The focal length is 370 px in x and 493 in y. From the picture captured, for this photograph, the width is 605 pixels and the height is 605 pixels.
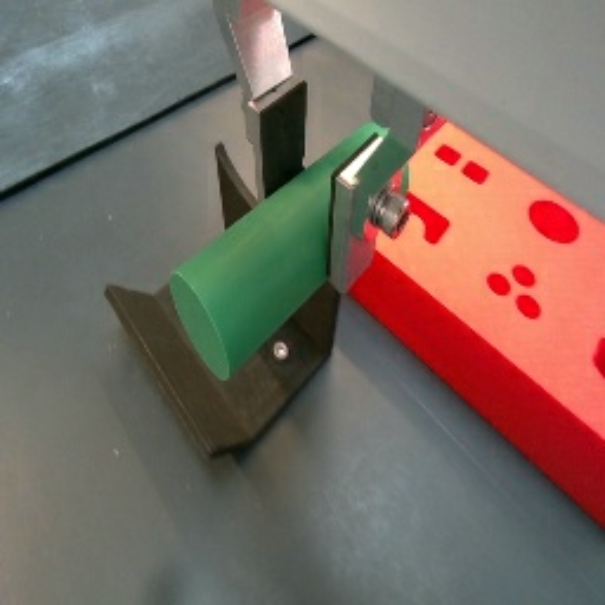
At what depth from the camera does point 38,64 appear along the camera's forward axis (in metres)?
0.35

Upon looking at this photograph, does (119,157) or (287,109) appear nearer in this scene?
(287,109)

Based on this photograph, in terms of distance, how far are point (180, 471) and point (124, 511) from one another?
35 millimetres

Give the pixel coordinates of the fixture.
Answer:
[218,379]

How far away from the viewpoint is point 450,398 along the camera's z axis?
0.843 feet

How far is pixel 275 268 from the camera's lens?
0.14 metres

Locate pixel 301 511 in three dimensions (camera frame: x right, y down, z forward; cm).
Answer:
(0.3, 9.4, 22.0)

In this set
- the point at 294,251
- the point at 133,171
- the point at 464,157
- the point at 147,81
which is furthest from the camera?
the point at 147,81

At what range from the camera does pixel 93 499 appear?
22.0 centimetres

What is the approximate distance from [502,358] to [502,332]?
13 mm

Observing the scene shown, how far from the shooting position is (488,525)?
0.717 ft

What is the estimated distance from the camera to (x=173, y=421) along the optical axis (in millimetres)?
244

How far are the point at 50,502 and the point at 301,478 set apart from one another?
0.15m

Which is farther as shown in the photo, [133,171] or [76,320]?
[133,171]

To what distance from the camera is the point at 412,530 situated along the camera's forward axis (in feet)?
0.71

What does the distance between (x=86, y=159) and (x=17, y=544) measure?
10.68 inches

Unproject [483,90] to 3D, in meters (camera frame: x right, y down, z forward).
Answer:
(0.031, -0.026, 0.061)

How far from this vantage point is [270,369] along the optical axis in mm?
256
